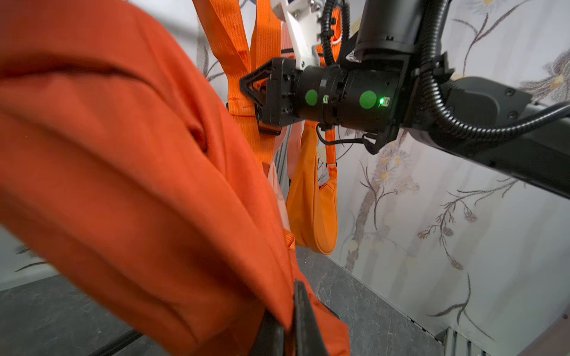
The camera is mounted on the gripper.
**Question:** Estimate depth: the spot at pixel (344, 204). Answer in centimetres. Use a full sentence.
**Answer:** From where the picture was taken, the spot at pixel (344, 204) is about 70.5 centimeters away.

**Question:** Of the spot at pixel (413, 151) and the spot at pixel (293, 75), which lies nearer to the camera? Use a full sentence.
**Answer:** In the comparison between the spot at pixel (413, 151) and the spot at pixel (293, 75), the closer to the camera is the spot at pixel (293, 75).

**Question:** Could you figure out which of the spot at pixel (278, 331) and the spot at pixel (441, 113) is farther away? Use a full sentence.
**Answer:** Of the spot at pixel (278, 331) and the spot at pixel (441, 113), the one sitting further away is the spot at pixel (441, 113).

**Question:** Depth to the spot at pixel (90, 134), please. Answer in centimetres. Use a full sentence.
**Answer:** Seen from the camera, the spot at pixel (90, 134) lies at a depth of 5.1 centimeters.

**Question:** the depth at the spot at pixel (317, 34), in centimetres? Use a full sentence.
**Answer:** The spot at pixel (317, 34) is at a depth of 21.7 centimeters.

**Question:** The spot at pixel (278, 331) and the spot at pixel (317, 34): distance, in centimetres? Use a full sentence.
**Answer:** The spot at pixel (317, 34) lies at a distance from the spot at pixel (278, 331) of about 24.8 centimeters.

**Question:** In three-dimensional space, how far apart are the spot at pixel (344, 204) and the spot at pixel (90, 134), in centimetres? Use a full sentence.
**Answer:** The segment joining the spot at pixel (344, 204) and the spot at pixel (90, 134) has a length of 70.6 centimeters.

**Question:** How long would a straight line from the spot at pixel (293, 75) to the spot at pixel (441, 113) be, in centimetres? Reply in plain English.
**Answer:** Straight-line distance, the spot at pixel (293, 75) to the spot at pixel (441, 113): 13.6 centimeters.

